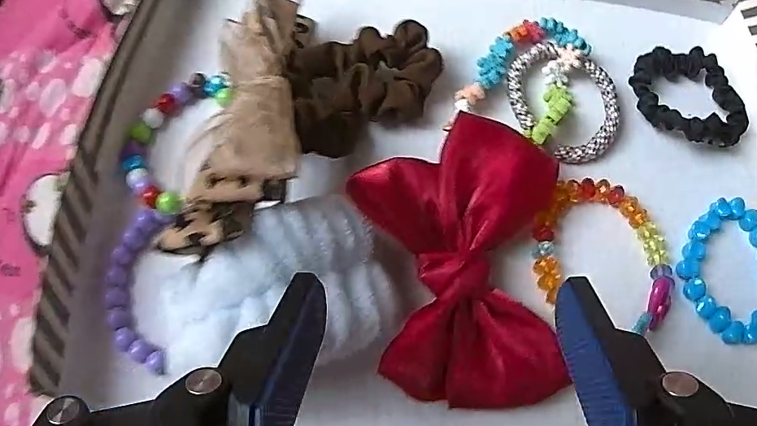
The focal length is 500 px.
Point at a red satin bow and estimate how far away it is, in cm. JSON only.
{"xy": [469, 349], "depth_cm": 16.0}
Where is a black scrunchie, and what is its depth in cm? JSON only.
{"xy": [654, 63], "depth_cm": 23.3}
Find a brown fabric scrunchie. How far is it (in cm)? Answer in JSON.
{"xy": [374, 78], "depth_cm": 20.1}
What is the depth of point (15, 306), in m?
0.16
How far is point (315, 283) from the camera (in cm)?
11.4
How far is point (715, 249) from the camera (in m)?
0.20
